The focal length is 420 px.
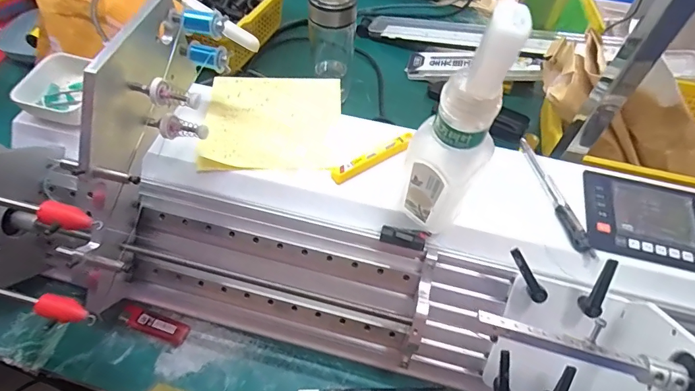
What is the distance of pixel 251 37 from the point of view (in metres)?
0.454

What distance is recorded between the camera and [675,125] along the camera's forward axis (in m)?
0.489

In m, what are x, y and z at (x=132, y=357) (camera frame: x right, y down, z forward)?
(-0.228, 0.172, 0.442)

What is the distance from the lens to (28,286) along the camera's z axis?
442mm

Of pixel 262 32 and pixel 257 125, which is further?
pixel 262 32

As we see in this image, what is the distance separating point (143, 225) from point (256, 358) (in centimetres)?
18.4

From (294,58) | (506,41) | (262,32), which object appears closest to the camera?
(506,41)

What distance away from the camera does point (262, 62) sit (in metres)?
0.792

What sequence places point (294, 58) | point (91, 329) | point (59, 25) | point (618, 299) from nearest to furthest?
point (618, 299) → point (91, 329) → point (59, 25) → point (294, 58)

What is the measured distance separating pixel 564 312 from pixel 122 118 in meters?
0.433

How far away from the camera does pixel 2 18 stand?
74.9 cm

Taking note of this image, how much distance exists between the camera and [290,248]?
407mm

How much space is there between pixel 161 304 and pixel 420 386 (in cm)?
30.2

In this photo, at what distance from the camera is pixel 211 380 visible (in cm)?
43.4

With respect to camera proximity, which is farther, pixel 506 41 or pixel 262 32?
pixel 262 32

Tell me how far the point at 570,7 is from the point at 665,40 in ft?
1.756

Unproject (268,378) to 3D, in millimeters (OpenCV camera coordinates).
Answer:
(-83, 191, 436)

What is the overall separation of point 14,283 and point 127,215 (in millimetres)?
149

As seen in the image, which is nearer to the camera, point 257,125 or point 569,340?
point 569,340

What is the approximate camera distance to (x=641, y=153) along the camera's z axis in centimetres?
53.9

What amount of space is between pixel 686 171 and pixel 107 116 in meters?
0.671

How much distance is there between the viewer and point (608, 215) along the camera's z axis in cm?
40.6

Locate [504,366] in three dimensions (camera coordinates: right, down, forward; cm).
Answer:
(13.8, 15.0, 36.6)
